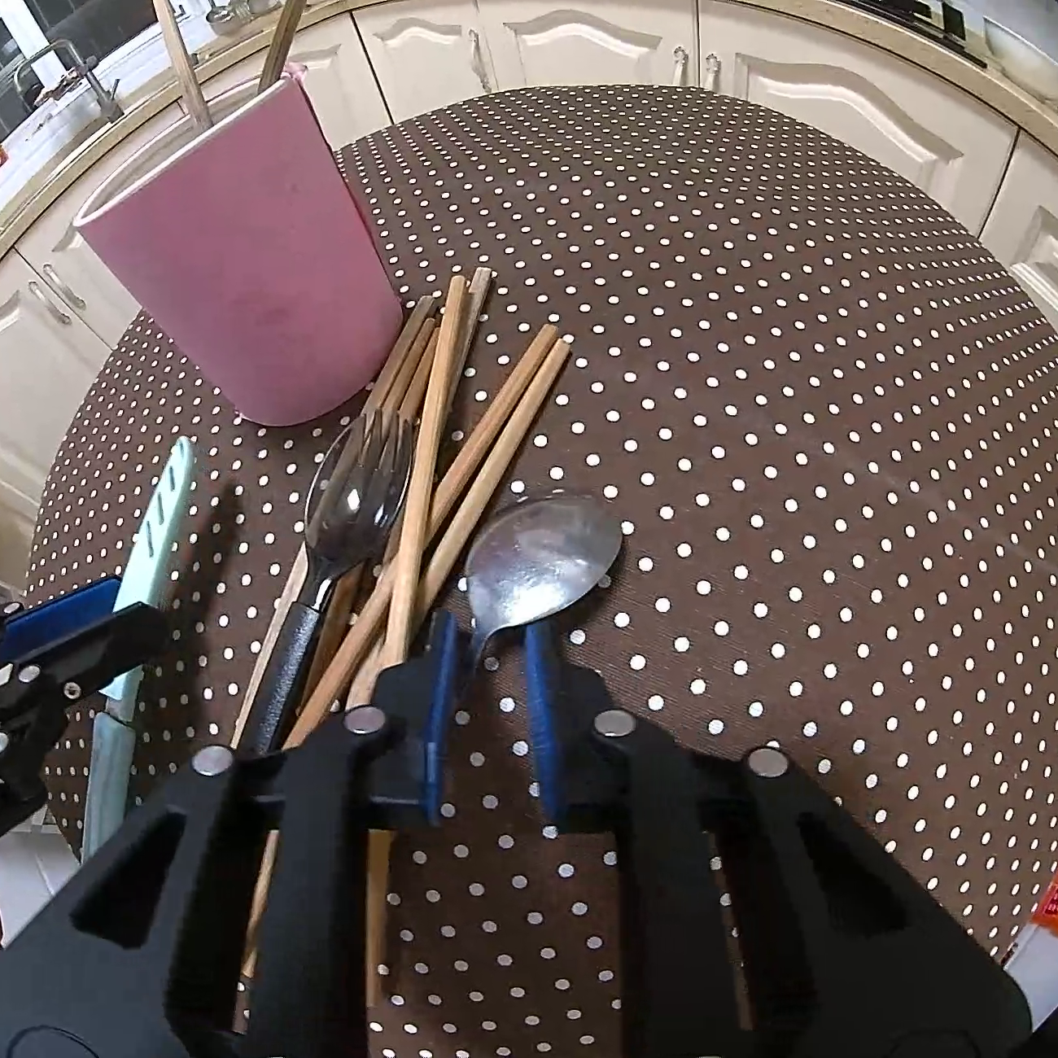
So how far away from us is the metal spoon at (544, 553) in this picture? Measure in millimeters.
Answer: Estimated at 130 mm.
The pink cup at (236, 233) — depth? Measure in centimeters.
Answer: Approximately 10.8 cm.
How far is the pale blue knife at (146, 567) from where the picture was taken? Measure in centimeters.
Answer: Looks like 13.8 cm.
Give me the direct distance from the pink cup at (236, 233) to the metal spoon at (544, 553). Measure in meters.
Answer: Around 0.120 m.
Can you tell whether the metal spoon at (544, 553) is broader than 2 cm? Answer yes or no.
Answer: Yes.
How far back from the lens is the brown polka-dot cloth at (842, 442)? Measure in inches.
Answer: That's 5.4 in.
